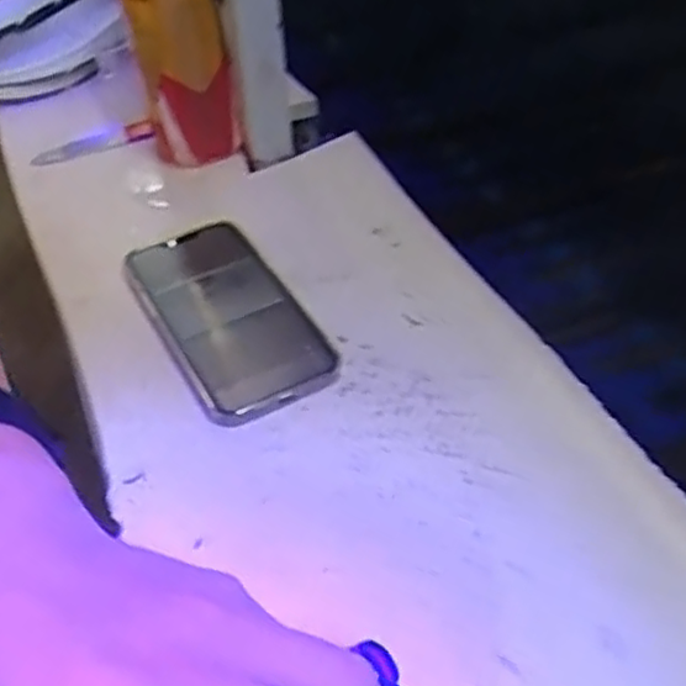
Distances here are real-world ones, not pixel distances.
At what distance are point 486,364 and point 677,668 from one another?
185mm

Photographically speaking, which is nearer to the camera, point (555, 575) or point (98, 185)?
point (555, 575)

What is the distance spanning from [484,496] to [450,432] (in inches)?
1.69

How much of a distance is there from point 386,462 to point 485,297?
13.8 cm

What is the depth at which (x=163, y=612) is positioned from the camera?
21.3 cm

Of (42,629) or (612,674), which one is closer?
(42,629)

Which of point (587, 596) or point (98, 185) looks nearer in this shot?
point (587, 596)

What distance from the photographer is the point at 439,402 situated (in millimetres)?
430

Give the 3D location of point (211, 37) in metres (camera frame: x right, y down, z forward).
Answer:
(-0.091, -0.211, 0.540)

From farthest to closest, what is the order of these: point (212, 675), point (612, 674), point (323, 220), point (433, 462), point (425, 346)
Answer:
point (323, 220) > point (425, 346) > point (433, 462) > point (612, 674) > point (212, 675)

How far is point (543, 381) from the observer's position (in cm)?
44.0

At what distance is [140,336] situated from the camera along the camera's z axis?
0.47m

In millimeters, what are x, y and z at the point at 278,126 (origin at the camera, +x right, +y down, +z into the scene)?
(-49, -164, 593)

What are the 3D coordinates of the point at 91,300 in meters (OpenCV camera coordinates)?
(-0.160, -0.027, 0.502)

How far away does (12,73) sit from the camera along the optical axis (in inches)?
26.35

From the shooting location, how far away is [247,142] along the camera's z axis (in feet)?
1.99

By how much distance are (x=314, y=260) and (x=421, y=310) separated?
8.6 centimetres

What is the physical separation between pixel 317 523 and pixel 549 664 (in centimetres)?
12.1

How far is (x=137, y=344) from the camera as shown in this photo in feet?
1.54

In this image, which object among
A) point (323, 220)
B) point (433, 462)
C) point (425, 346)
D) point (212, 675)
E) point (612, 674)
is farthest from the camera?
point (323, 220)

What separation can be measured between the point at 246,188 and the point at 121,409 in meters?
0.21

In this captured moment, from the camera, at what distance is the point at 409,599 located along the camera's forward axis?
1.153 ft

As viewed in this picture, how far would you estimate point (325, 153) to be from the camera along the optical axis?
598 millimetres
